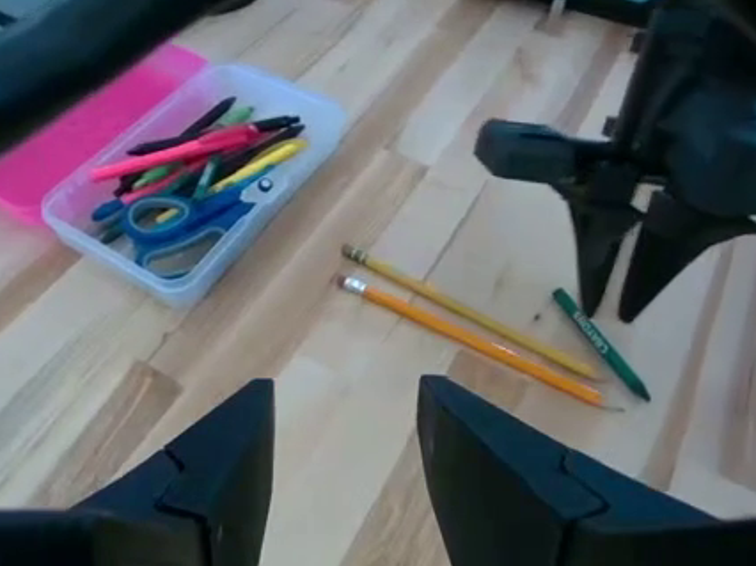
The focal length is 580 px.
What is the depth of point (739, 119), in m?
0.229
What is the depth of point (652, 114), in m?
0.265
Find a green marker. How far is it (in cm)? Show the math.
Position in the image: (590, 334)
Endpoints: (555, 291), (648, 400)
Apparent size = √((648 - 555)² + (400 - 291)²) = 143 px
Real size ≈ 8.8 cm
Distance from the camera = focal length · real size / apparent size = 580 · 8.8 / 143 = 35.7 cm
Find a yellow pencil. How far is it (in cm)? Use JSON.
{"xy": [354, 254], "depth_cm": 41.3}
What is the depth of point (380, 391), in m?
0.354
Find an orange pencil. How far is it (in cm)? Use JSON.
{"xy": [448, 329], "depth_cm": 37.6}
